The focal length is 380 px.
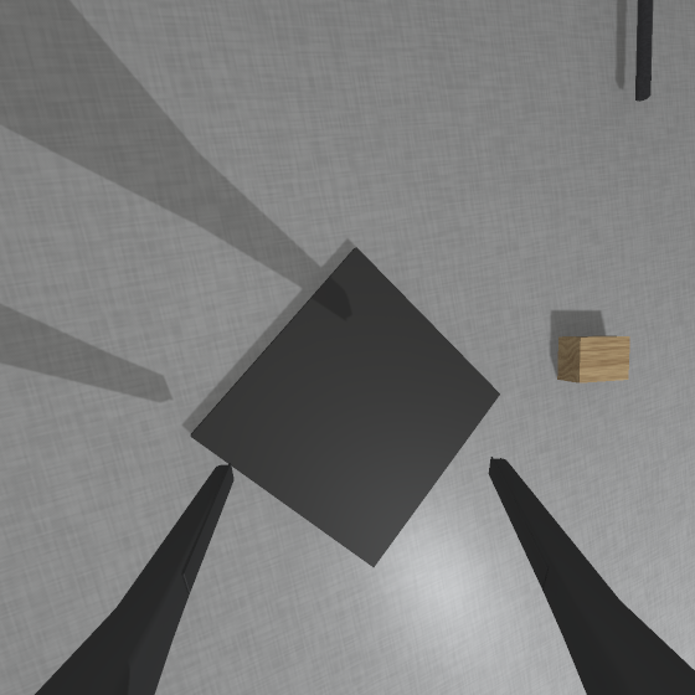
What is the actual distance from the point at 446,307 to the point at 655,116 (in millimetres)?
170

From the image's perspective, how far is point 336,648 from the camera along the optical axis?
0.169 meters

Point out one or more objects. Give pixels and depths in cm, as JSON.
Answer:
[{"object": "tile", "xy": [351, 410], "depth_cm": 16.1}, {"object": "block", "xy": [593, 359], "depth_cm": 18.9}]

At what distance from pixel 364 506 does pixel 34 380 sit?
0.132 metres

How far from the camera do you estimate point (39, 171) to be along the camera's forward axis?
127mm

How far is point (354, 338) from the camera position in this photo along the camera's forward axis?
16.0 cm

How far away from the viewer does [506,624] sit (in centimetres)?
19.8

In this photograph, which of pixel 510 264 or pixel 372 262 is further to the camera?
pixel 510 264

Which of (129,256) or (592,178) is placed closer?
(129,256)

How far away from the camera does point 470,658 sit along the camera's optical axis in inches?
7.55

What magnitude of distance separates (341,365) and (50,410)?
105 mm

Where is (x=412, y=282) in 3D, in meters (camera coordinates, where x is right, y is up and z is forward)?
(0.029, 0.029, 0.171)

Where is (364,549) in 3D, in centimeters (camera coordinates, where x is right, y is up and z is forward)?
(0.7, -8.8, 16.6)

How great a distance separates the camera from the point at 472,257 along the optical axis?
180mm

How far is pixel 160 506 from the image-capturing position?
14.4 cm

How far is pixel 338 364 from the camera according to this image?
15.8 centimetres

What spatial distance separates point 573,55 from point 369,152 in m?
0.126
